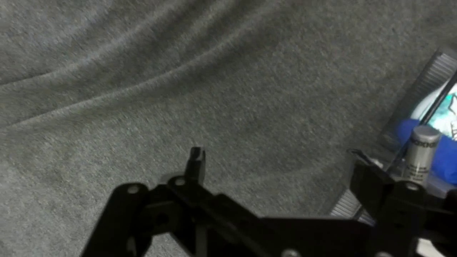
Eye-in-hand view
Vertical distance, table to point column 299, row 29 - 0.000 m.
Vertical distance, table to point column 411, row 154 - 0.068 m.
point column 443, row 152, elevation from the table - 0.040 m.
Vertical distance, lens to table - 0.245 m.
